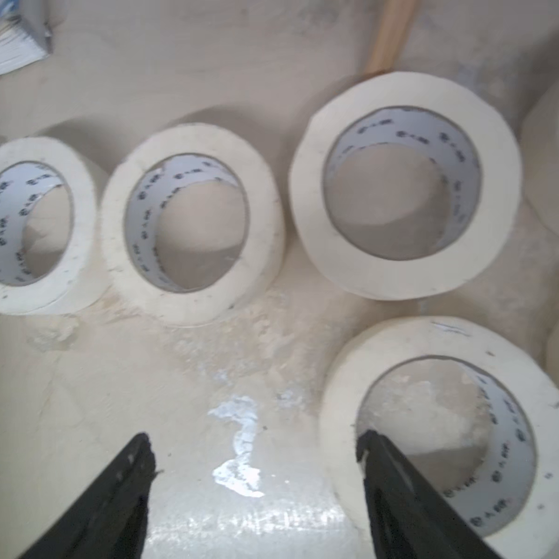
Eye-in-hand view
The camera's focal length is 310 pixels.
Distance from the claw tips to the removed roll at column 191, row 154 is estimated at 16 cm.
Reaching the masking tape roll at column 33, row 166 means the fingers travel 16 cm left, 5 cm up and 17 cm forward.
